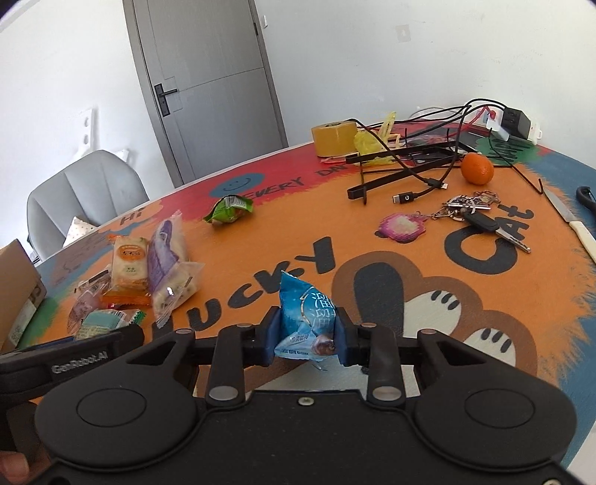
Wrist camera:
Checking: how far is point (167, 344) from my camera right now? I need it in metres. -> It's about 0.079 metres away.
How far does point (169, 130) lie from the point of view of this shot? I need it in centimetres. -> Close to 154.6 centimetres.
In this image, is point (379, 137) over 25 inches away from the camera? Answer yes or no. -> No.
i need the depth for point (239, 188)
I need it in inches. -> 16.1 inches from the camera.
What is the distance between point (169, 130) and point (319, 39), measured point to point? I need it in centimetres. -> 112.9 centimetres
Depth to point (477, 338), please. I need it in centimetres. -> It's about 13.5 centimetres away.
